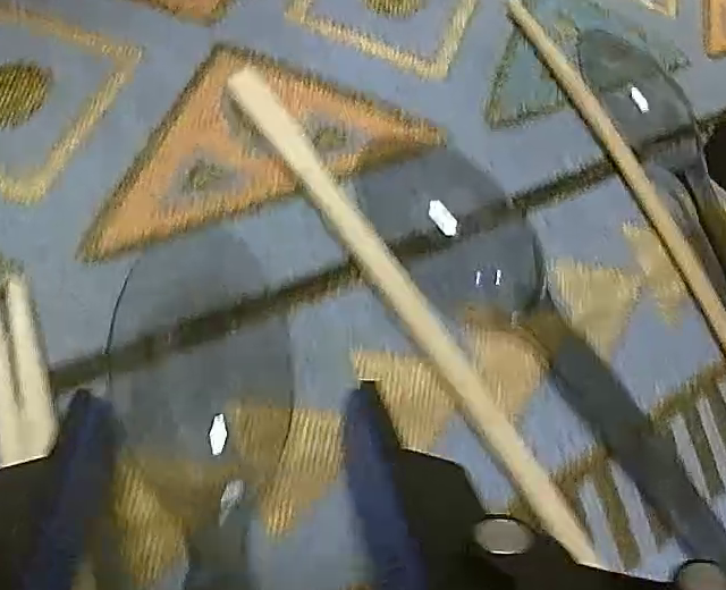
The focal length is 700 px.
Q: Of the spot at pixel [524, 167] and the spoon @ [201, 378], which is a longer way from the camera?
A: spot at pixel [524, 167]
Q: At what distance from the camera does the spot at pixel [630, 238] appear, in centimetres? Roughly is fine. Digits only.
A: 17
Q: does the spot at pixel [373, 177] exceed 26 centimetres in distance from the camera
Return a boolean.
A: false
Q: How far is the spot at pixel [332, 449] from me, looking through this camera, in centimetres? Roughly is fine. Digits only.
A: 14
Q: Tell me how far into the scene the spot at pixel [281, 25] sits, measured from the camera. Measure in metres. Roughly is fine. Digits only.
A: 0.16
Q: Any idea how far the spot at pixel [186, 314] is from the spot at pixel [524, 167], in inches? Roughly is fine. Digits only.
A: 4
